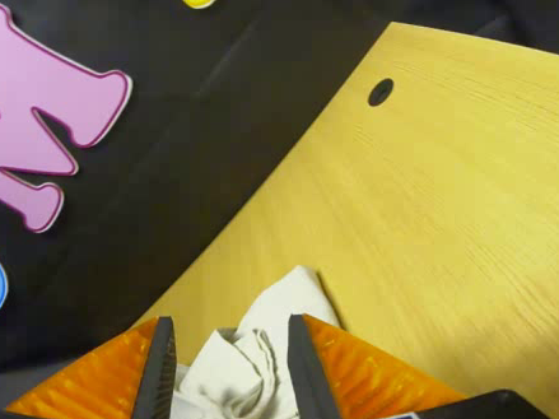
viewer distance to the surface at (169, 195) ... 0.73 metres
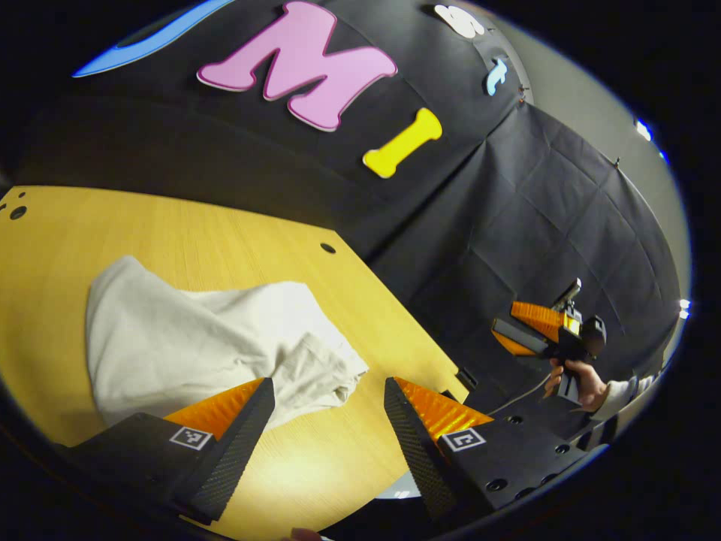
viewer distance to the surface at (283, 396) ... 0.22 metres
